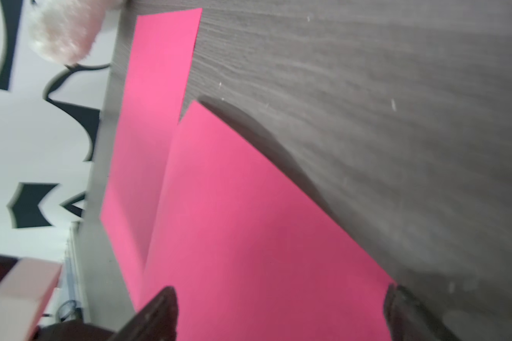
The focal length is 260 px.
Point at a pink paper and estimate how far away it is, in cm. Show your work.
Location: (166, 33)
Opposite edges: (118, 264), (170, 12)
Size in the image = sqrt((170 - 118)**2 + (264 - 12)**2) = 257 px
Physical size ~ 29.2 cm
Distance = focal length * physical size / size in the image = 260 * 29.2 / 257 = 29.5 cm
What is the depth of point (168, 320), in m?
0.088
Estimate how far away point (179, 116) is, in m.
0.239
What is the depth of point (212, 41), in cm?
20.8
